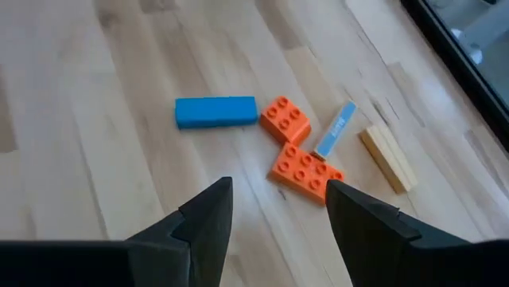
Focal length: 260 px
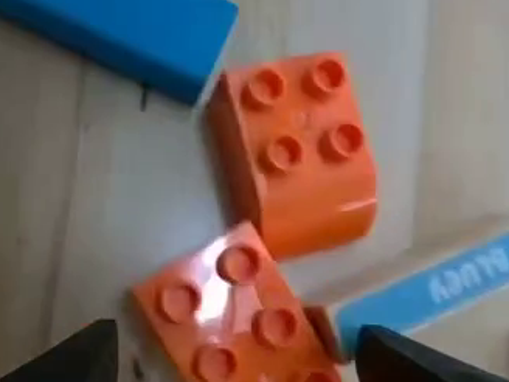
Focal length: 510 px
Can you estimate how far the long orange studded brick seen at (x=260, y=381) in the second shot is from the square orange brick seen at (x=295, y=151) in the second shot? Just about 5 cm.
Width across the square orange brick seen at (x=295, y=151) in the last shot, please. roughly 3 cm
